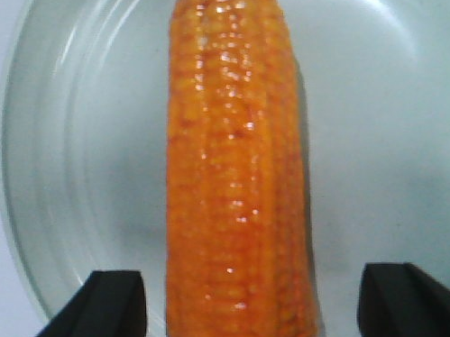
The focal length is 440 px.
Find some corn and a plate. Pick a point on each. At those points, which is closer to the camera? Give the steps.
Corn: pixel (241, 306), depth ≈ 11.3 cm
Plate: pixel (416, 63), depth ≈ 13.7 cm
Comparison: 11.3 < 13.7
Answer: corn
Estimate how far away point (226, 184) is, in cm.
11.5
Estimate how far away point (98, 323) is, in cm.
8.6
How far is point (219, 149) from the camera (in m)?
0.115
